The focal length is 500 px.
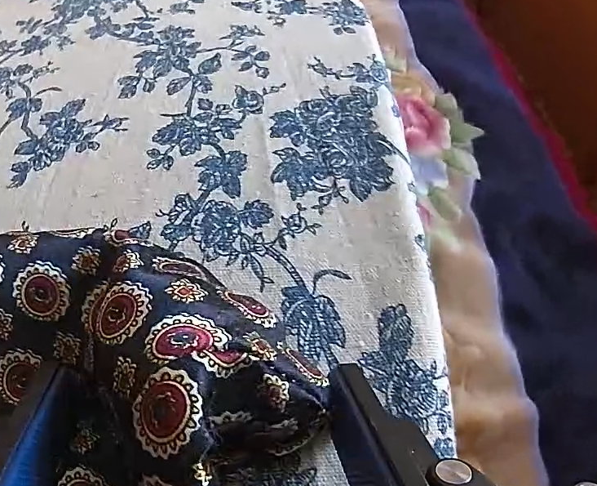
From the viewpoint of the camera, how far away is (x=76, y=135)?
0.613 ft

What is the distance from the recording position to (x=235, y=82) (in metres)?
0.219

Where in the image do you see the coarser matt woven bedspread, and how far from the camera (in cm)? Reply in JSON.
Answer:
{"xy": [122, 113], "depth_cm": 19.9}

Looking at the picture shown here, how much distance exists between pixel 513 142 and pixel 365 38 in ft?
1.517

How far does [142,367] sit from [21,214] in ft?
0.318

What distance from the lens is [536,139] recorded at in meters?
0.654

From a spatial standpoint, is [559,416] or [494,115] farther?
[494,115]

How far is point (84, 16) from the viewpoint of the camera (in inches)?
10.20

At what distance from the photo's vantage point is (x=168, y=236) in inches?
6.22

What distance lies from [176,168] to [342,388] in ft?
0.365

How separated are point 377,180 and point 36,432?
0.145m

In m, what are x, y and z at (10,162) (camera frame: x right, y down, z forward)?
(-0.112, -0.032, 0.174)

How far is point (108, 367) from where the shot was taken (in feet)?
0.323

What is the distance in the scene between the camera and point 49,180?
169 mm

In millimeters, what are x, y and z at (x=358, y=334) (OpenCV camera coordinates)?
(18, 27, 147)

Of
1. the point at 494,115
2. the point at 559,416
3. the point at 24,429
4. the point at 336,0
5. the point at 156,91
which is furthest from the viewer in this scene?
the point at 494,115

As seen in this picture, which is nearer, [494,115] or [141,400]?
[141,400]

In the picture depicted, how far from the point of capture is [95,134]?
0.189 metres
